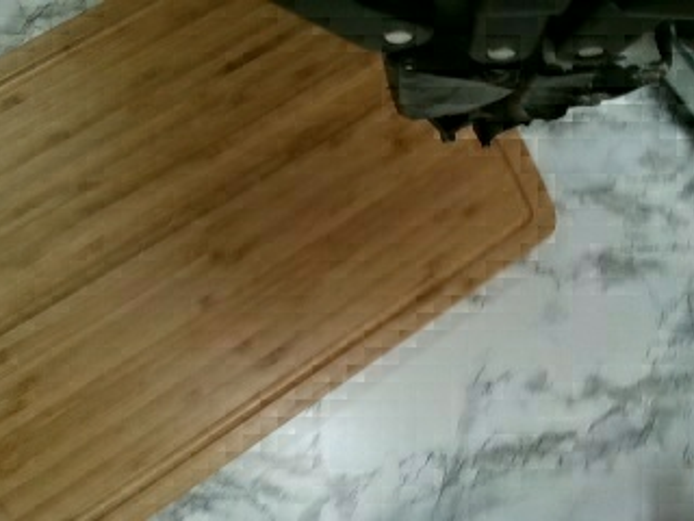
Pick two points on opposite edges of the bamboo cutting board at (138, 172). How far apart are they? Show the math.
True size ≈ 29.2 cm
Edge pixels: (52, 33), (288, 415)
Size in the image = sqrt((288 - 52)^2 + (415 - 33)^2) = 449 px
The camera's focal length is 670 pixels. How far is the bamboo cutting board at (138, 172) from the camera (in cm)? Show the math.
Depth = focal length * true size / size in the image = 670 * 29.2 / 449 = 43.6 cm
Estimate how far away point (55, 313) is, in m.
0.404
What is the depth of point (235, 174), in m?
0.432
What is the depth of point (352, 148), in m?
0.443
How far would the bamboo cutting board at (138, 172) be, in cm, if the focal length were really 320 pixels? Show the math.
Depth = focal length * true size / size in the image = 320 * 29.2 / 449 = 20.8 cm
